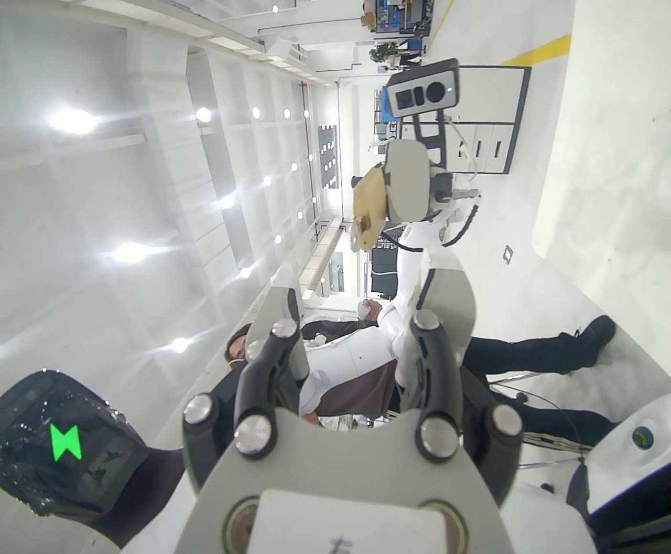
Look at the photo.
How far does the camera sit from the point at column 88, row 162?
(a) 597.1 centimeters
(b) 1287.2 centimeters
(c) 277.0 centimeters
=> c
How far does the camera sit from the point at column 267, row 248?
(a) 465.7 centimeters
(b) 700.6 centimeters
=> b
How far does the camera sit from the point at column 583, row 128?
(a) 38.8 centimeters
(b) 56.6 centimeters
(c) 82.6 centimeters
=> a
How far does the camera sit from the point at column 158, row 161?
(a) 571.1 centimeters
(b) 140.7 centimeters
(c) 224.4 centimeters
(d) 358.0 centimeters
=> d
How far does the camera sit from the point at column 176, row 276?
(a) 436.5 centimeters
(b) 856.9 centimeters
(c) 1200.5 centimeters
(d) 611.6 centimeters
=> a
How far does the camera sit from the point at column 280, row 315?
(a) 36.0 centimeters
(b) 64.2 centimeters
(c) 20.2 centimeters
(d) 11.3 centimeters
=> d
